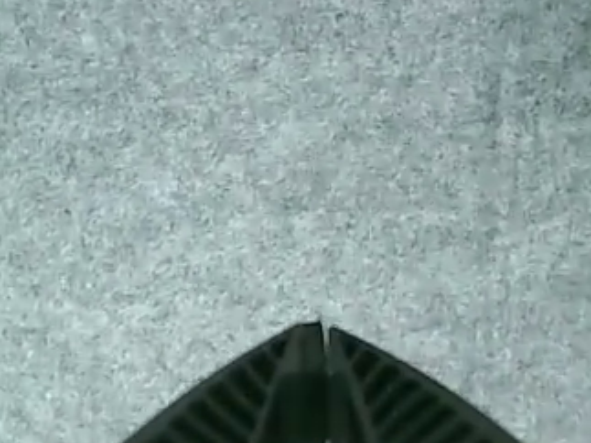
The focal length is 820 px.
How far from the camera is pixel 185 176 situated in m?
0.285

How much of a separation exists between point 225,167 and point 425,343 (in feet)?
0.290

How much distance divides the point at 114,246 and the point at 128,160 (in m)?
0.031

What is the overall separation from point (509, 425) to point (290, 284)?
0.085 meters

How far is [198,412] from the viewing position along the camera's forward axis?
109 millimetres

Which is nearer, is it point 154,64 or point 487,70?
point 487,70

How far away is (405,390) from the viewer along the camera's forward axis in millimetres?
110

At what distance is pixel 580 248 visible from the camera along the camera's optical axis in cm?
24.8

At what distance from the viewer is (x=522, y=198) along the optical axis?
252 mm

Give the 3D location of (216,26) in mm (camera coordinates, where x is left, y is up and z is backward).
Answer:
(26, 65, -276)

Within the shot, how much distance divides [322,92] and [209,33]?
0.044m

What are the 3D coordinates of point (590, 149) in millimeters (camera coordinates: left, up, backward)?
(-90, 22, -244)

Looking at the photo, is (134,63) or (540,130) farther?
(134,63)

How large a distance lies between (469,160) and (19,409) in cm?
18.6

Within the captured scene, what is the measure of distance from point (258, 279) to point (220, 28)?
8.4 cm

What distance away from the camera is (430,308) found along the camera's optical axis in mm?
264

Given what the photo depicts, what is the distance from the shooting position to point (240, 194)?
0.280 metres

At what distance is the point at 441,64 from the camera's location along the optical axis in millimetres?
255

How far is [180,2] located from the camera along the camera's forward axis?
279 millimetres

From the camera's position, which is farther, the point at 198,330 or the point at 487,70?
the point at 198,330

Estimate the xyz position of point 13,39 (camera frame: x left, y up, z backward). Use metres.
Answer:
(0.098, 0.064, -0.298)
